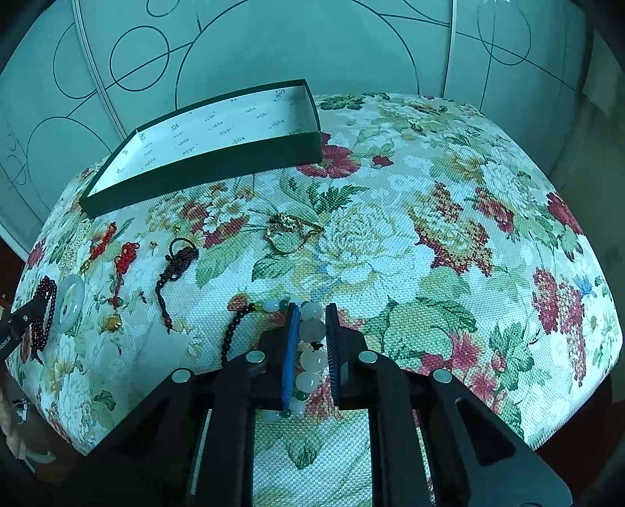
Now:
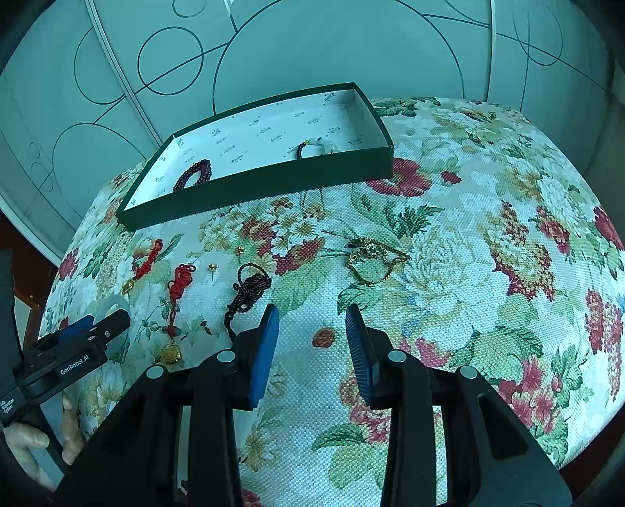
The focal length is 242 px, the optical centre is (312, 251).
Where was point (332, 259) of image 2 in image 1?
[253, 233]
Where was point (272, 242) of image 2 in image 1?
[205, 220]
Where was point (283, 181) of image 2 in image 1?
[220, 167]
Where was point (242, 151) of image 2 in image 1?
[194, 143]
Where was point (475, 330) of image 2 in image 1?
[391, 300]
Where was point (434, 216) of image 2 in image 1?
[357, 194]
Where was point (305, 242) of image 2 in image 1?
[232, 219]
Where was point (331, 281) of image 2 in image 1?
[250, 252]
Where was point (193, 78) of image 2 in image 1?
[159, 75]
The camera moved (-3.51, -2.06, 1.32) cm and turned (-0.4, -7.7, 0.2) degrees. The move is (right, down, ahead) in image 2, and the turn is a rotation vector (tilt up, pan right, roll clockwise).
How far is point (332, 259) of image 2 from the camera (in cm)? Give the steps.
Same point in image 1: (253, 233)
Lens distortion: small
Corrected for the turn = (253, 233) rotated by (0.4, 7.7, -0.2) degrees = (286, 232)
Disparity in x = 286 - 332 = -46 px
Pixels from centre = 286 - 312 = -26 px
Depth = (focal length × move right - pixels from centre × move ahead) / disparity = (242 × (-3.51) - (-26) × 1.32) / (-46) = (-849.42 - (-34.32)) / (-46) = -815.1 / (-46) = 17.7 cm
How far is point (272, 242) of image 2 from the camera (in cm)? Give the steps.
Same point in image 1: (205, 220)
Lens distortion: too large to triangulate
Depth ≈ 19.3 cm
